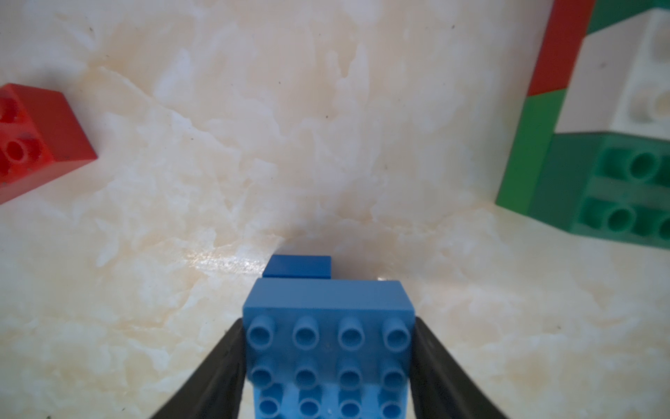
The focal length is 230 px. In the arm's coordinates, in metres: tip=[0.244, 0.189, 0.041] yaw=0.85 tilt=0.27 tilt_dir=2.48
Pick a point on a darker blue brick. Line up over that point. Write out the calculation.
Darker blue brick: pixel (297, 267)
Where the gripper would land: (329, 336)
Gap right in the image ~ -0.016 m
Gap up in the image ~ 0.018 m
Image right, in the arm's axes = (cos(yaw), sin(yaw)) = (cos(0.85), sin(0.85)) = (0.660, 0.751)
Image up, in the arm's axes = (-sin(yaw), cos(yaw)) = (-0.751, 0.660)
Move = gap right * image right + gap up * image up = -0.016 * (0.660, 0.751) + 0.018 * (-0.751, 0.660) = (-0.024, 0.000) m
Goal = tip + move = (0.244, 0.189) + (-0.024, 0.000) = (0.220, 0.189) m
Distance to move = sqrt((-0.024)**2 + 0.000**2) = 0.024 m
Lined up to begin with (within 0.02 m)? 0.024 >= 0.02, so no
